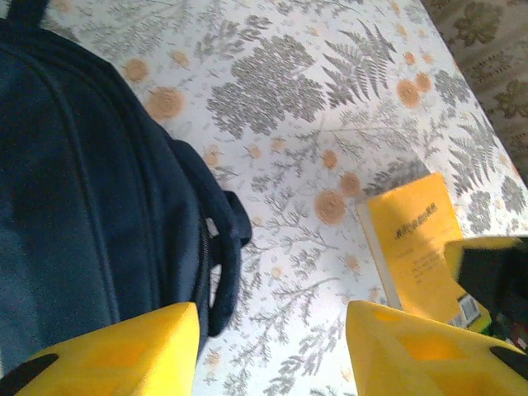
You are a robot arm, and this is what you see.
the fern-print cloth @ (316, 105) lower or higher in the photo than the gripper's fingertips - Higher.
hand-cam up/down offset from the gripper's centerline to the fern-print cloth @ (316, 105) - Up by 0.006 meters.
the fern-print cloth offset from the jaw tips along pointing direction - 0.318 meters.
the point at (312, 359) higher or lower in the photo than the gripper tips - Lower.
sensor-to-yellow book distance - 0.384 meters.
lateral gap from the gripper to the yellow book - Right by 0.168 meters.
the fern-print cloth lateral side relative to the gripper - Right.
